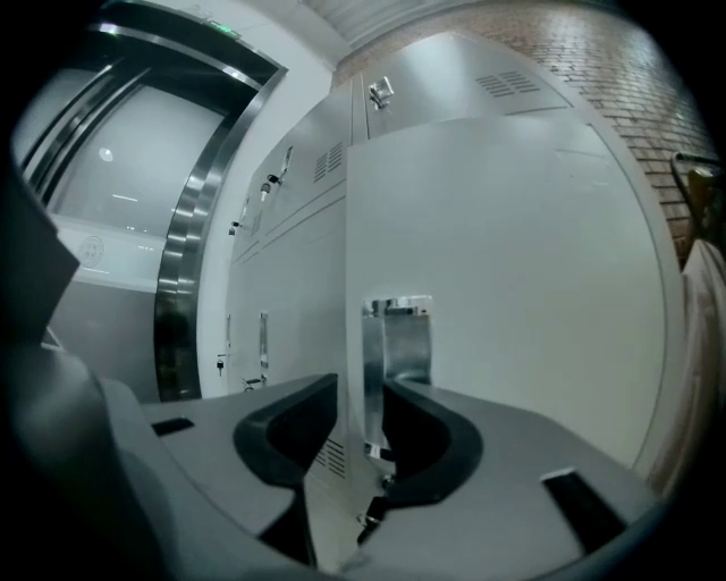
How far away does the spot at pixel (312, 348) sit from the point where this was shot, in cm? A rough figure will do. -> Roughly 21 centimeters from the viewpoint.
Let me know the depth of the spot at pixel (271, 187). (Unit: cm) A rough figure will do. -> Maybe 40 centimeters.
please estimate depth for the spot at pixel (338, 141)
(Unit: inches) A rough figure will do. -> That's 10 inches.
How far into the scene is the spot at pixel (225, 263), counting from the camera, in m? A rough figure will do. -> Roughly 0.54 meters.
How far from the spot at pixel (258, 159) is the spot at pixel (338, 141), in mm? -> Estimated: 755 millimeters.
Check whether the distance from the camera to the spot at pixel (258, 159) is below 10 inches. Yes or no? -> no
